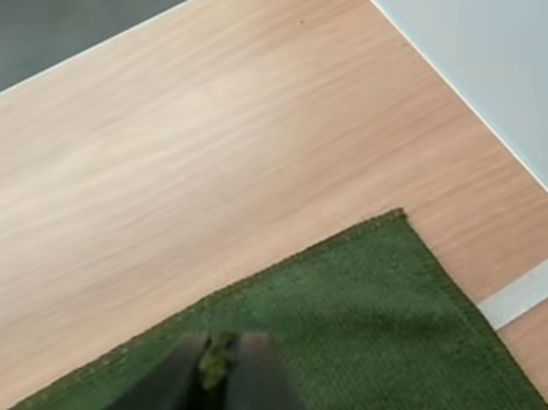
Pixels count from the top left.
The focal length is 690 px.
Is the separation between pixel 210,46 and the camera under 6 inches? True or false?
Answer: False
Which is further into the scene, pixel 64,30 or pixel 147,227?
Answer: Pixel 64,30, I'd say.
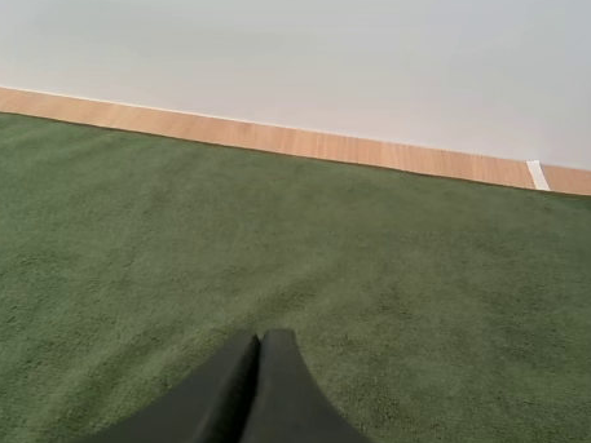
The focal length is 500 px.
Is the separation between pixel 572,137 and the camera under 10 inches? True or false?
Answer: False
Which is further into the scene, pixel 261,168 or the towel at 354,262?
Answer: Pixel 261,168, I'd say.
